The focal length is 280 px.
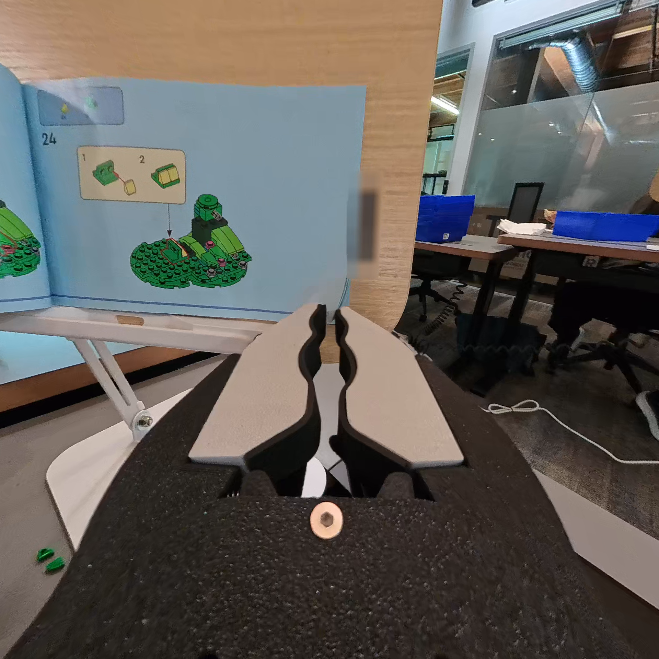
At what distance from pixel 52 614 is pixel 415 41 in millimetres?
228

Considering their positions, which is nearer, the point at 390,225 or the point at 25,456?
the point at 390,225

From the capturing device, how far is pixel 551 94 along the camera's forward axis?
2606mm

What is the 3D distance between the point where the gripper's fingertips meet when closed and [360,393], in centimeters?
7.0

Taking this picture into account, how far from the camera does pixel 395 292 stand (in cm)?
15.6

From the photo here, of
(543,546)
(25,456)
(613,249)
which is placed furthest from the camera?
(613,249)

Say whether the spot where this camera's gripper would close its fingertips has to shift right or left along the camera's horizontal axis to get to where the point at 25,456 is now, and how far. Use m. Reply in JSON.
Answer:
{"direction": "left", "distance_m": 0.296}

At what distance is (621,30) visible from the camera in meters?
2.263

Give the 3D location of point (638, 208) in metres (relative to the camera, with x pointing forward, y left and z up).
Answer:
(1.228, -1.371, 0.539)

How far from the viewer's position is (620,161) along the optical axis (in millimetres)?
2310

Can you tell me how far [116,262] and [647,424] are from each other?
2137mm

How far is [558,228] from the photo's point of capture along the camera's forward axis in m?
1.267

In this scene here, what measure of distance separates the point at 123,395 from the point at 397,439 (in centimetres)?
29.7

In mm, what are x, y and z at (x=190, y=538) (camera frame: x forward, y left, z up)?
(47, 23, -35)

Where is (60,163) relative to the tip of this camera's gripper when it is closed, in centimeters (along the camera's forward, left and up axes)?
(1.3, 15.2, 8.3)

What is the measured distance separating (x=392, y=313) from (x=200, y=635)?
0.142 metres

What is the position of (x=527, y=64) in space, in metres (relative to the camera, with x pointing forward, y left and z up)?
(2.636, -1.886, 2.528)

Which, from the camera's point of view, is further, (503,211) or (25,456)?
(503,211)

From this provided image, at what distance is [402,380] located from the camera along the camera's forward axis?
0.084 metres

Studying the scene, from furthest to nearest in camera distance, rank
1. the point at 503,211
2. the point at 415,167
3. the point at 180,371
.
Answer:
the point at 503,211, the point at 180,371, the point at 415,167

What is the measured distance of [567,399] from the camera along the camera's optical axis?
4.972 ft

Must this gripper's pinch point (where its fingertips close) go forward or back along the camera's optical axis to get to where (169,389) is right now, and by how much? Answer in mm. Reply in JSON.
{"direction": "forward", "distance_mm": 224}

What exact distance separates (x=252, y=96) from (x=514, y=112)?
375.5 cm

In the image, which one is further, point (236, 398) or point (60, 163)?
point (60, 163)

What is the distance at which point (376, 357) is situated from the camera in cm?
9.4

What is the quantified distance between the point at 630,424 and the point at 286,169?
2008 mm

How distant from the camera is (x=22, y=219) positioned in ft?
0.497
